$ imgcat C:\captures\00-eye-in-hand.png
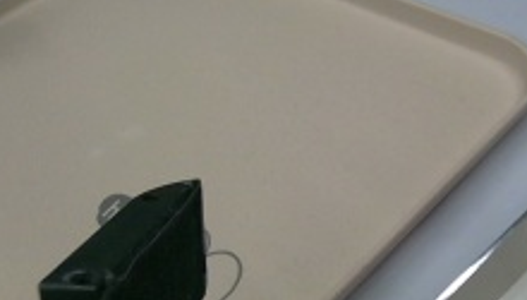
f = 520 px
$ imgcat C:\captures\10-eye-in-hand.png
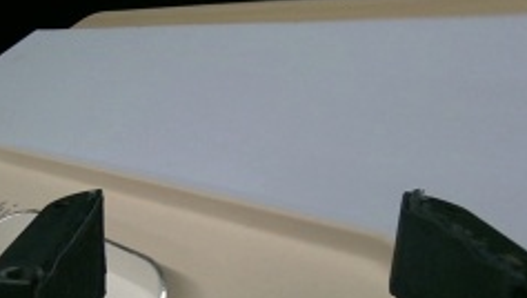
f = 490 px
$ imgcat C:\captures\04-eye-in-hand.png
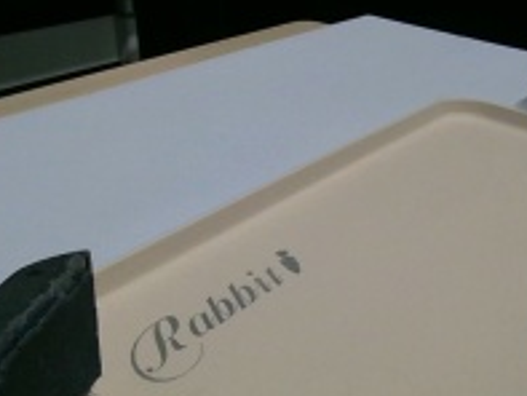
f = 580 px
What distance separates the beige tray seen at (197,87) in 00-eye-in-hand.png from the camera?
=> 301 mm from the camera.
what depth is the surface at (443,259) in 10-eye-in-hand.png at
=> Close to 86 mm.
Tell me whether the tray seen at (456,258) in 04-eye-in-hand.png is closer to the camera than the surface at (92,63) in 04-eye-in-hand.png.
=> yes
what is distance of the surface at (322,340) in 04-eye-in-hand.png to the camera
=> 242 mm.
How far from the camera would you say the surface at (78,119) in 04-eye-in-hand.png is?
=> Roughly 443 mm from the viewpoint.
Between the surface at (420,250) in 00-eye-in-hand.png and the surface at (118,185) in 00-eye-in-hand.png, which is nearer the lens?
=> It looks like the surface at (420,250) in 00-eye-in-hand.png is nearer.
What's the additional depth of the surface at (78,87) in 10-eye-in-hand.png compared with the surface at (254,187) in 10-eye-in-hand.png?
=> Looks like 177 mm.
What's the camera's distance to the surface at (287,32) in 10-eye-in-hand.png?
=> Its depth is about 427 mm.
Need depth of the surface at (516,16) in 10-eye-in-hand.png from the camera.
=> Roughly 353 mm.
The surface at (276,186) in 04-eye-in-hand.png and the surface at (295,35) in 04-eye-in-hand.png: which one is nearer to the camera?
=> The surface at (276,186) in 04-eye-in-hand.png is closest.
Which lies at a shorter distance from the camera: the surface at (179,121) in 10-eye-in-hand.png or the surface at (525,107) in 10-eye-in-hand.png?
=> The surface at (525,107) in 10-eye-in-hand.png, I think.
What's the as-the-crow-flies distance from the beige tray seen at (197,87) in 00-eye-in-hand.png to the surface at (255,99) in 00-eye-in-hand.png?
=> 40 mm or so.
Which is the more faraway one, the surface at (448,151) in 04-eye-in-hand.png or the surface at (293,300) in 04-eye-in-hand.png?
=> Farther: the surface at (448,151) in 04-eye-in-hand.png
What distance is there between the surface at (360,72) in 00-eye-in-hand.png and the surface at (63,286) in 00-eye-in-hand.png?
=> Looks like 220 mm.
